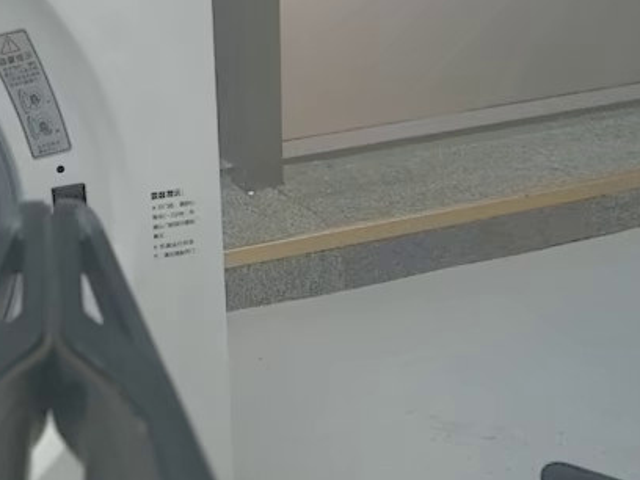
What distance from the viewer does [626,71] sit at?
1.936 m

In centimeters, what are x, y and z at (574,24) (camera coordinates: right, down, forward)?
(52.1, -45.9, 181.6)

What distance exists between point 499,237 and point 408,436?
56.0 centimetres

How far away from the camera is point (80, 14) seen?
16.12 inches

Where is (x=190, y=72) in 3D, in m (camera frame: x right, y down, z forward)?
(-0.074, -0.098, 0.457)

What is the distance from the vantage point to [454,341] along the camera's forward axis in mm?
1260

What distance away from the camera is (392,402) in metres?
1.114

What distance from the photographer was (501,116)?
1.807 metres

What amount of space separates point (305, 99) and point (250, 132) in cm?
13.1

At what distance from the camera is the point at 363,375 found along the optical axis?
1.160 metres

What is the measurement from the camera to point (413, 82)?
5.565 ft

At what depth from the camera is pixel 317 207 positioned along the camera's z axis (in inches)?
55.94

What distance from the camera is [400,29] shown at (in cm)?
163.7

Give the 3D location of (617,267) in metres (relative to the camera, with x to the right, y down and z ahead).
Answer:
(0.468, 0.038, 1.491)

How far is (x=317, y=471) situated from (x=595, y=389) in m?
0.404

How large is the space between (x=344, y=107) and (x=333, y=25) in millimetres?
166
